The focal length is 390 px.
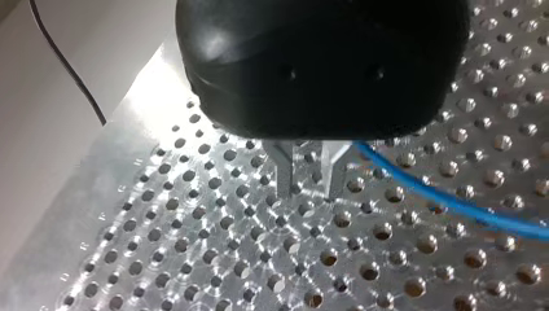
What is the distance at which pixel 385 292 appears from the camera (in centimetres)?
17.7

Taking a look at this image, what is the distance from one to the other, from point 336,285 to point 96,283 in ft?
0.44

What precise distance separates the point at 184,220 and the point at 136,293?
0.04 m

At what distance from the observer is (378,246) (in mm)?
188

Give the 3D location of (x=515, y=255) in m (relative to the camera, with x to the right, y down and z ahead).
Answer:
(0.102, 0.039, 0.168)

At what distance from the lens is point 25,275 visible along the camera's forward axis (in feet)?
0.79

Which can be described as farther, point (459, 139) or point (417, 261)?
point (459, 139)

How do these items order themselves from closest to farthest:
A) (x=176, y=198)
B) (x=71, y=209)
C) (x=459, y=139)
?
(x=459, y=139), (x=176, y=198), (x=71, y=209)

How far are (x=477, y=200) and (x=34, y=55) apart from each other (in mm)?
2057

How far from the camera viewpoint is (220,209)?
0.22 meters

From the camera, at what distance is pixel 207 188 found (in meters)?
0.23

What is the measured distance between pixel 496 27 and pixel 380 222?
0.14 meters

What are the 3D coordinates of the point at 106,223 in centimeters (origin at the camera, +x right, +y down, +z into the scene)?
(-10.5, 3.6, 24.2)

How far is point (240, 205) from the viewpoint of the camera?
221 millimetres

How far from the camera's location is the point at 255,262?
201mm

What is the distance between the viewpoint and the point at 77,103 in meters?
1.50

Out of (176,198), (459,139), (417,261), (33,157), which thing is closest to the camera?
(417,261)

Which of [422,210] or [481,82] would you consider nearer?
[422,210]

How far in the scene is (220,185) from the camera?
0.23 m

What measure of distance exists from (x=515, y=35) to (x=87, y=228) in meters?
0.28

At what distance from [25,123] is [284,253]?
5.469ft

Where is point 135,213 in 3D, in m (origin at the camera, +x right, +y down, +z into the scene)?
(-0.086, 0.030, 0.239)

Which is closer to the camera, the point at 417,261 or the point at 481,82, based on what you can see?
the point at 417,261
